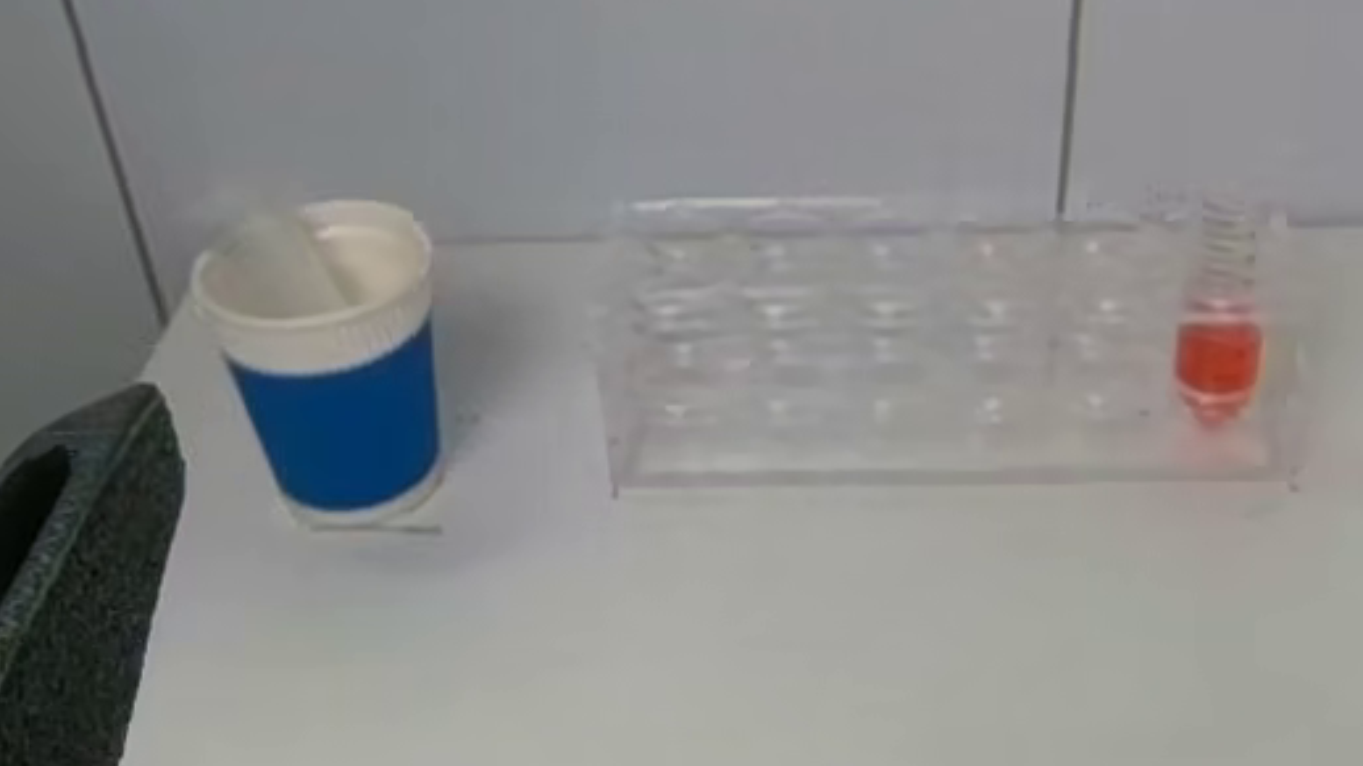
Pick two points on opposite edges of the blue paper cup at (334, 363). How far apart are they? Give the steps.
Real size ≈ 6.6 cm
Edge pixels: (231, 369), (433, 358)
Apparent size = √((433 - 231)² + (369 - 358)²) = 202 px
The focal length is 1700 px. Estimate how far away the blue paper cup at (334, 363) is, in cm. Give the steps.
Depth = focal length × real size / apparent size = 1700 × 6.6 / 202 = 55.5 cm
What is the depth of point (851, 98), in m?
0.698
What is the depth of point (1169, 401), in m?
0.609
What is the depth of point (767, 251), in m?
0.687
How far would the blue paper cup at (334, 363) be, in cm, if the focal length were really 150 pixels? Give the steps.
Depth = focal length × real size / apparent size = 150 × 6.6 / 202 = 4.9 cm
